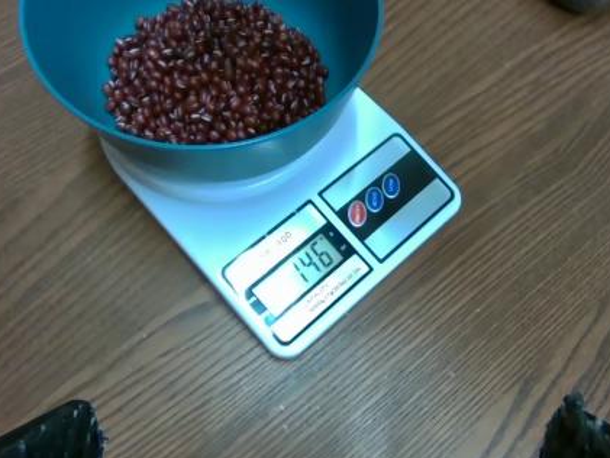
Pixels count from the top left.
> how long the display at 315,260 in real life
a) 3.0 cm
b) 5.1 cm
b)
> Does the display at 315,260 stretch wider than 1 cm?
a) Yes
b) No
a)
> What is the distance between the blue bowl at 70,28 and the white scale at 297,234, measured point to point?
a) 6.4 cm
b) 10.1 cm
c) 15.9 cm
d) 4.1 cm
c)
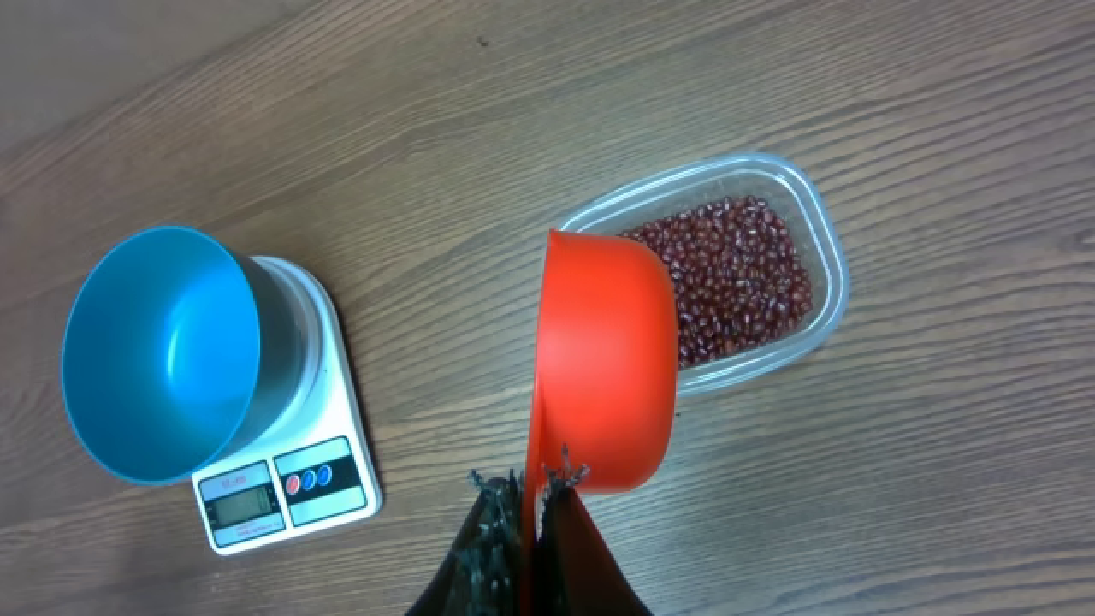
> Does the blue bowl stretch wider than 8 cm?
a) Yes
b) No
a)
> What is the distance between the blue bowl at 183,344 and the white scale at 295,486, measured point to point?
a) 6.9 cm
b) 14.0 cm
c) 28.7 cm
b)
